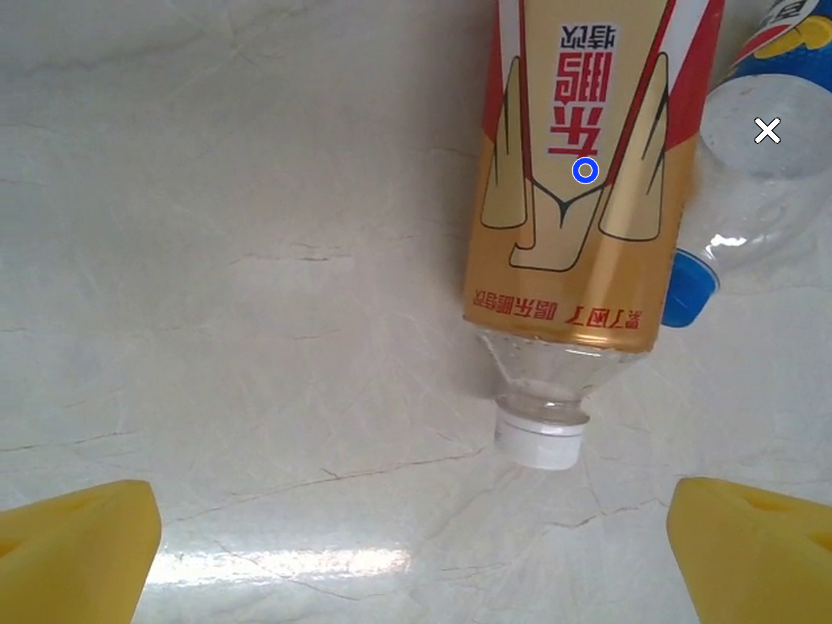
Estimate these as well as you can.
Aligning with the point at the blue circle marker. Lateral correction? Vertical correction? Right: 0.049 metres / up: 0.046 metres.
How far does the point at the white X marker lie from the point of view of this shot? 0.191 metres.
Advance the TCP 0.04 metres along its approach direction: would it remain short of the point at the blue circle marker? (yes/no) Yes.
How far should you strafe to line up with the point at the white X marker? Right: 0.135 metres.
